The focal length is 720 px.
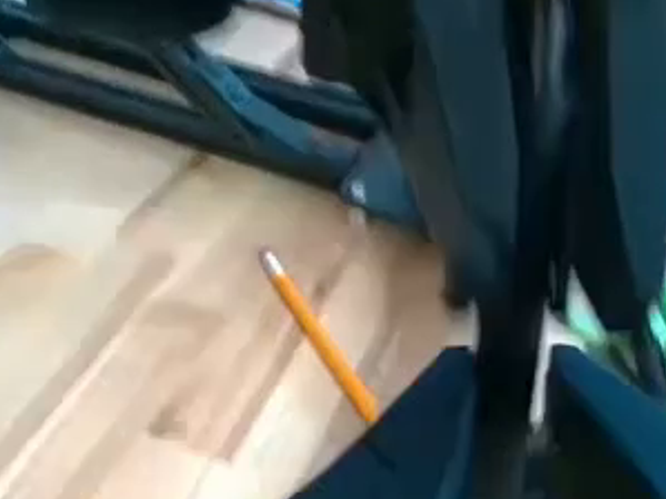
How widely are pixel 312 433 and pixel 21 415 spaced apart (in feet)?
0.44

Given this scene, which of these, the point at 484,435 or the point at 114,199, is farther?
the point at 114,199

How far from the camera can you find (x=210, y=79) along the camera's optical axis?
43.8 cm

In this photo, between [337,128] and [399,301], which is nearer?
[399,301]

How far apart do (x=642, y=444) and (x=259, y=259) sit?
355mm

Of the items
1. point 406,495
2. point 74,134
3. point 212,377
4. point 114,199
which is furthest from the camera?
point 74,134

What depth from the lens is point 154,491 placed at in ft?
1.08

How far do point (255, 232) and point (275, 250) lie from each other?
0.02 m

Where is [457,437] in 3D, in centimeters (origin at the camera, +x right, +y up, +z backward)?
(1.3, -1.9, -7.4)

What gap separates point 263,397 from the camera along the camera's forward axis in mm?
357

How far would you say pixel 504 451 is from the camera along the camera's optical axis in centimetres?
10.2

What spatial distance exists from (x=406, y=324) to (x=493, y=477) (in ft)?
0.93

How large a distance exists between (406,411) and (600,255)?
0.04m

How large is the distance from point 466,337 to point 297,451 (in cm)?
10.5

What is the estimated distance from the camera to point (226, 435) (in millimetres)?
345

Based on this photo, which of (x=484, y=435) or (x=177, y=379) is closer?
(x=484, y=435)

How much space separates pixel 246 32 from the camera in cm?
57.3

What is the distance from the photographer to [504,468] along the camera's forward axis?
0.10 metres

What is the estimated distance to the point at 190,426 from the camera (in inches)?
13.71

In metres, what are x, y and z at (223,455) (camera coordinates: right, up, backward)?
(-0.048, -0.093, -0.338)

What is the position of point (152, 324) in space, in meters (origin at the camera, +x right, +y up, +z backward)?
(-0.090, -0.038, -0.389)

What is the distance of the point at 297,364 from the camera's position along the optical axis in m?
0.37

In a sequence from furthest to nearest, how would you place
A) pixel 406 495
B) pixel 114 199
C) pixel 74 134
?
pixel 74 134, pixel 114 199, pixel 406 495
